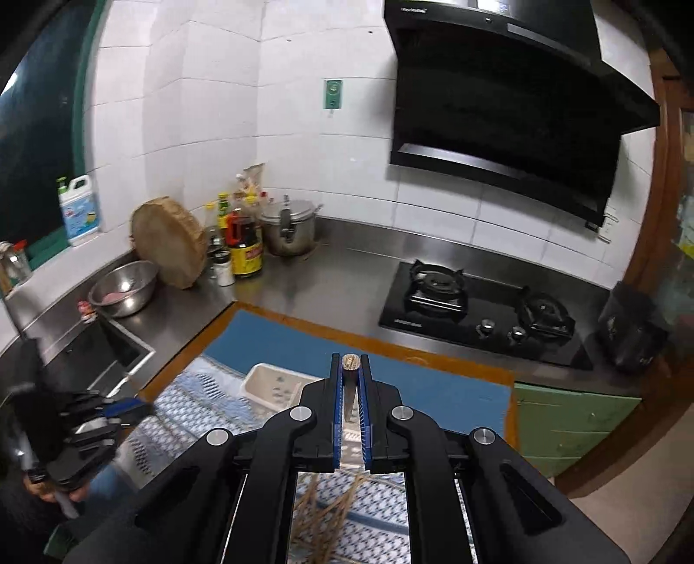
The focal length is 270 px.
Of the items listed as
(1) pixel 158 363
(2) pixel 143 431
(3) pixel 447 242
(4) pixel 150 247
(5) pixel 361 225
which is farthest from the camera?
(5) pixel 361 225

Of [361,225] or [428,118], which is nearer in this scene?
[428,118]

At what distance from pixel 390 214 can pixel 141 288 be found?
0.941 metres

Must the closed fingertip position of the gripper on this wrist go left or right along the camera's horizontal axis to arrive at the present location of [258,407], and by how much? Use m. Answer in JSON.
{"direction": "left", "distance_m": 0.120}

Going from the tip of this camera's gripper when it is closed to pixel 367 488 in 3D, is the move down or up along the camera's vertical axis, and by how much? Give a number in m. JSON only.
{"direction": "down", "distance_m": 0.263}

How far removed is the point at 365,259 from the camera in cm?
105.0

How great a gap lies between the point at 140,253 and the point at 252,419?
792 mm

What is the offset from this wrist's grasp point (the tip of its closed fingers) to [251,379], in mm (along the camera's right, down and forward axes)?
(-136, 84, 223)

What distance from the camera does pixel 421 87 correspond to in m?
0.661

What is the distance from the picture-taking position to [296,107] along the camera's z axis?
0.891 metres

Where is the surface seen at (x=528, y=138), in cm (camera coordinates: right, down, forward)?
(60.9, -52.6, 62.1)

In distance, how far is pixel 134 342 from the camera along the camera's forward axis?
0.563m

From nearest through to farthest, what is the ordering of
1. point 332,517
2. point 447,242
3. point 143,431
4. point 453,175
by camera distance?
point 332,517 → point 143,431 → point 453,175 → point 447,242

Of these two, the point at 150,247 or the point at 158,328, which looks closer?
the point at 158,328

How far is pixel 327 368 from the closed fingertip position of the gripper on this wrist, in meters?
0.434

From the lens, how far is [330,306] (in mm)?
778

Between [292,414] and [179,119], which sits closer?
[292,414]

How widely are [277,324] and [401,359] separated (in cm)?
30.7

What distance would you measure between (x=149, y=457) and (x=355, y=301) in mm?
681

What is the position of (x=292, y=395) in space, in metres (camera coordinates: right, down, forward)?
(-0.080, 0.150, 0.379)

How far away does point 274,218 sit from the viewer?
0.921 m

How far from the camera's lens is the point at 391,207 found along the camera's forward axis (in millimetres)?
1007

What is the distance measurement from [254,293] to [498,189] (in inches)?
36.94

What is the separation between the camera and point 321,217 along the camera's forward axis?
3.625ft

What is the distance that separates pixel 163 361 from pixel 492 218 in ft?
3.840

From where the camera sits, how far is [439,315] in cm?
77.2

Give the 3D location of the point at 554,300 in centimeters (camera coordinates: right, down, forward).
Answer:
(78.6, 1.9, 78.4)
